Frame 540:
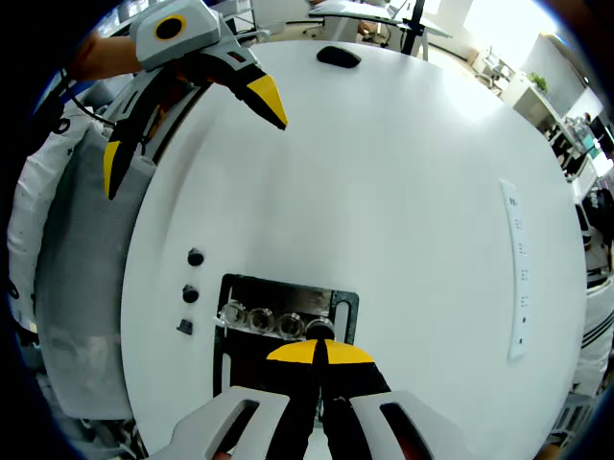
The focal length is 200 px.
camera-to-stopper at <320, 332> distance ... 5 inches
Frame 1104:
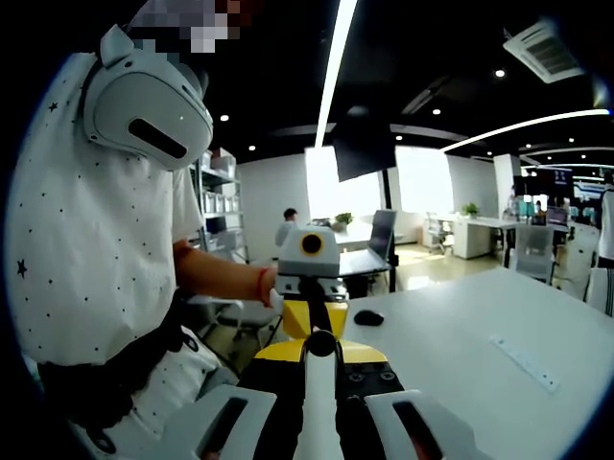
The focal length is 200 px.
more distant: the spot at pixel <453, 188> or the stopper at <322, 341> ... the spot at pixel <453, 188>
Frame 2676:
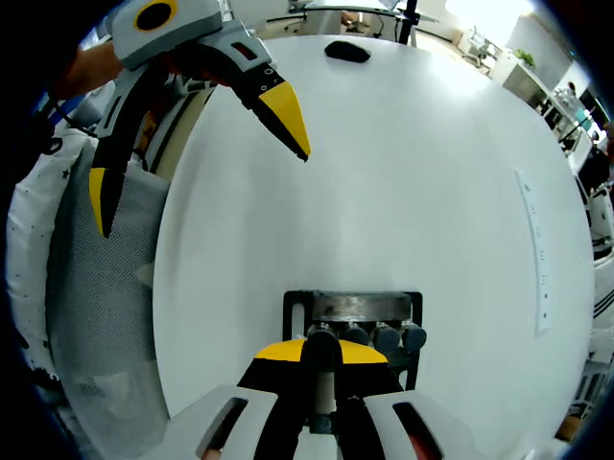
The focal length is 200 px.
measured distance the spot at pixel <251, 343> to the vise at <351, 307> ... 4 inches
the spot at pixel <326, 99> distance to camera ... 10 inches
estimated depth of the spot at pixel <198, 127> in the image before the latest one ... 5 inches
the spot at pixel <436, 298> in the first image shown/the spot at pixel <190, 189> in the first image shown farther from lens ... the spot at pixel <190, 189> in the first image shown
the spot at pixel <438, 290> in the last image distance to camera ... 7 inches
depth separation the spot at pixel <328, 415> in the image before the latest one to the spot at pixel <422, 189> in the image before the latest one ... 165 inches
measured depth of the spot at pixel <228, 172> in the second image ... 104 inches
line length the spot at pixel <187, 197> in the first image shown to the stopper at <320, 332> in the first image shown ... 9 inches
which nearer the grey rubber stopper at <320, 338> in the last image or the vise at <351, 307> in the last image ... the grey rubber stopper
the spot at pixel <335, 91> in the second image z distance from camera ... 107 inches
